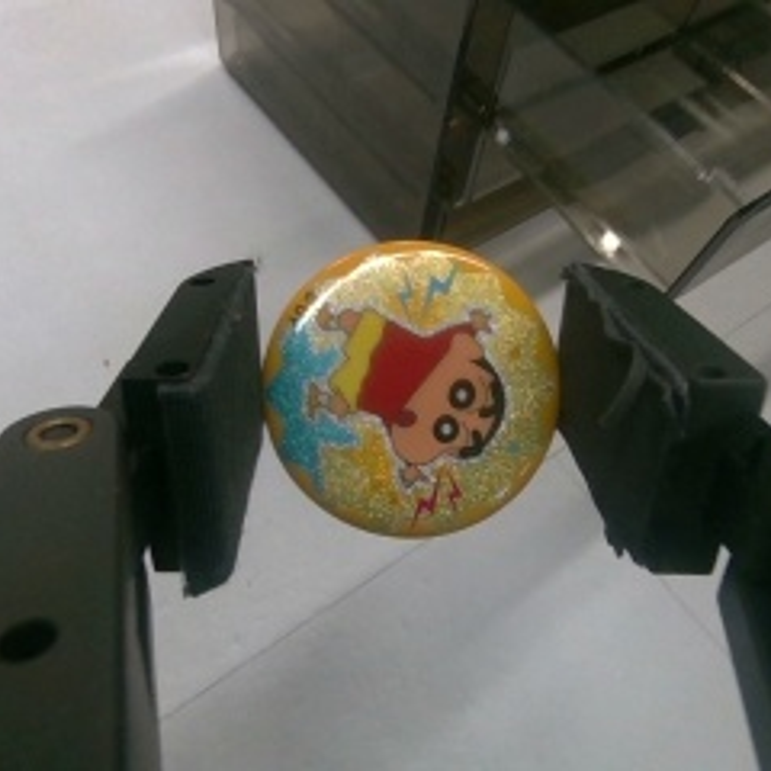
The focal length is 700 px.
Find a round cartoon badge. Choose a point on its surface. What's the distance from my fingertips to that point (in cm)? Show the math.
Where the fingertips would meet: pixel (394, 355), depth ≈ 10.8 cm
Round cartoon badge: pixel (412, 354), depth ≈ 9.5 cm
Forward = object depth - fingertip depth = 9.5 - 10.8 = -1.3 cm
Right of the fingertips ≈ 0.2 cm
Down from the fingertips ≈ 0.0 cm
Distance = sqrt(forward^2 + right^2 + down^2) = sqrt((-1.3)^2 + 0.2^2 + 0.0^2) = 1.3 cm
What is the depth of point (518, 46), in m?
0.158
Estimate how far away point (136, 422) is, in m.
0.081
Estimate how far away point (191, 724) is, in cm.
16.3
